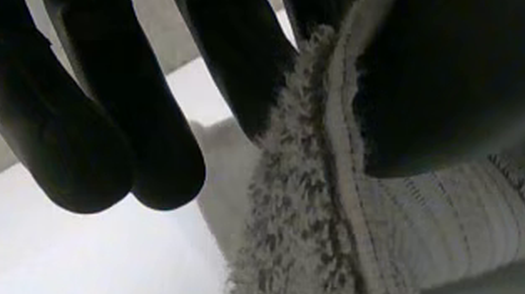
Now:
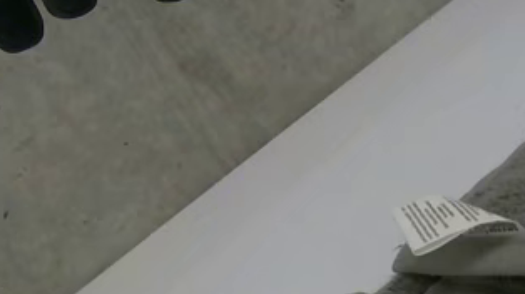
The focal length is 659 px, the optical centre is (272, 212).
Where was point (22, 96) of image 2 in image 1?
out of view
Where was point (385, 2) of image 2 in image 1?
out of view
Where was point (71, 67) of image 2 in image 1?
out of view
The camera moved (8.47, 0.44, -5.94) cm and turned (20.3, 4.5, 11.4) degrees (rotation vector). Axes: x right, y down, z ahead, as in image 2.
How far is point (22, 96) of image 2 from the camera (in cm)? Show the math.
Match in image 1: out of view, so can't triangulate
Depth by eye ≈ 60.7 cm
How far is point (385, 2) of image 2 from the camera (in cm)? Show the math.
Match in image 1: out of view, so can't triangulate
Depth by eye ≈ 76.3 cm
